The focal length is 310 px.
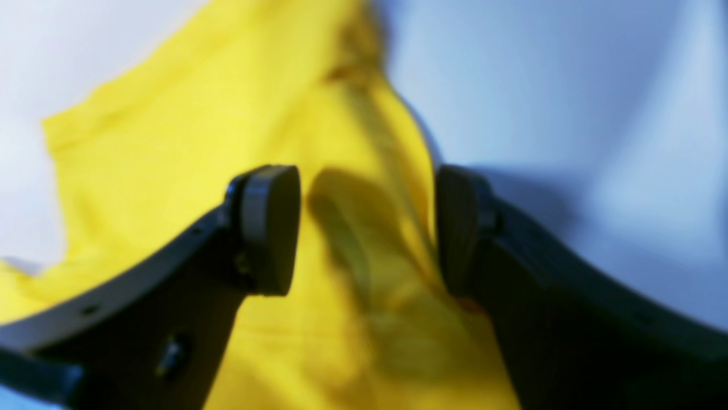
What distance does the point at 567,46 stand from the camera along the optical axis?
11.2 cm

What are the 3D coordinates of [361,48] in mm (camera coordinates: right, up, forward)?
(-1, 64, 127)

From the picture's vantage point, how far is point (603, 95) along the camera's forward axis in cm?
10.9

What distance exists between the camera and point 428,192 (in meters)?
0.111

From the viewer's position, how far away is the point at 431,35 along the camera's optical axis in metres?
0.123

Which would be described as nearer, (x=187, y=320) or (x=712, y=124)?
(x=187, y=320)

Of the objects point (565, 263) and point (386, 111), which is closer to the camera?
point (565, 263)

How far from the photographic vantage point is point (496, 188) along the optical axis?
0.117m

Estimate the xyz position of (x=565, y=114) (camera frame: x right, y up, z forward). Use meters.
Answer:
(0.072, 0.033, 0.111)

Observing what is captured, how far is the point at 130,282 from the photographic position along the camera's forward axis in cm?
6.1

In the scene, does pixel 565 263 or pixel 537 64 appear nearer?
pixel 565 263

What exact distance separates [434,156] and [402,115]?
2.0 centimetres

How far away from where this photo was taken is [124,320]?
5.3cm

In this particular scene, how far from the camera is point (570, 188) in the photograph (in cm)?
11.1

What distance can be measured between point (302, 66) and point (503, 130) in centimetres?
8.6

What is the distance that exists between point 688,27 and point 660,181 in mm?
53

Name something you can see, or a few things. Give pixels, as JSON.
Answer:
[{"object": "blurred t-shirt", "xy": [199, 114]}]

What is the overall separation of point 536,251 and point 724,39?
0.358 feet
